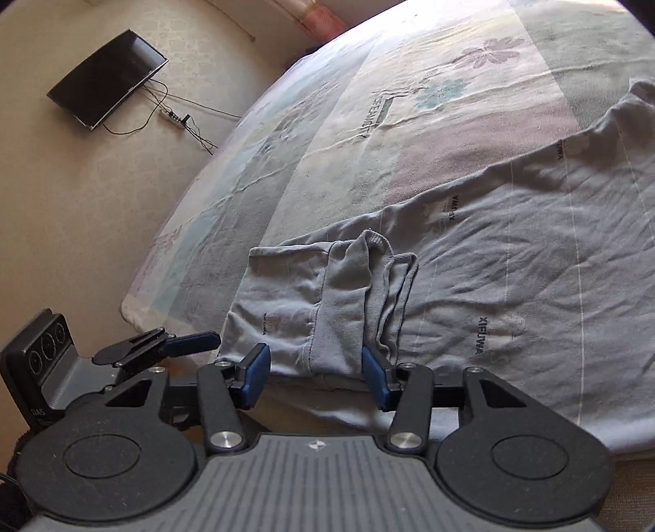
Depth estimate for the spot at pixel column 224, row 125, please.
1851 mm
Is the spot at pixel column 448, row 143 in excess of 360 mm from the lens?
Nope
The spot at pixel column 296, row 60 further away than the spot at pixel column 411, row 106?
Yep
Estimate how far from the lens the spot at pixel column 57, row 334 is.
198 mm
